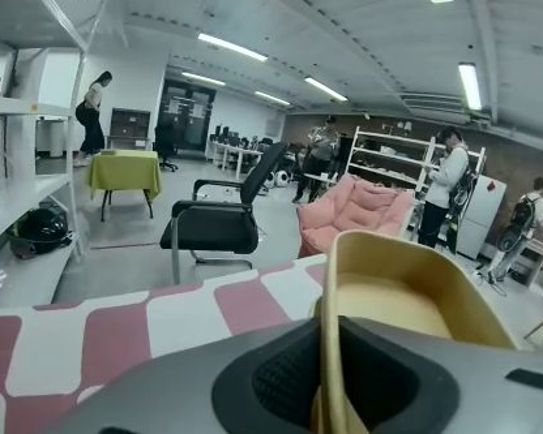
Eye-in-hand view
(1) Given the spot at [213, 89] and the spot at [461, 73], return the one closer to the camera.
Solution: spot at [461, 73]
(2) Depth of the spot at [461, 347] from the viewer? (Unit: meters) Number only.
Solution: 0.04
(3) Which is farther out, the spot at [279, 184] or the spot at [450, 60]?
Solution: spot at [279, 184]
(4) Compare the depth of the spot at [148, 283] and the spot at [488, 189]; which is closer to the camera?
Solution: spot at [148, 283]
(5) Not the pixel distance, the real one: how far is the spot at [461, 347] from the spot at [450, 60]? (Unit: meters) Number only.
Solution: 3.62
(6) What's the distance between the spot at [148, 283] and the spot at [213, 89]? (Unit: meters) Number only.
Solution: 5.97
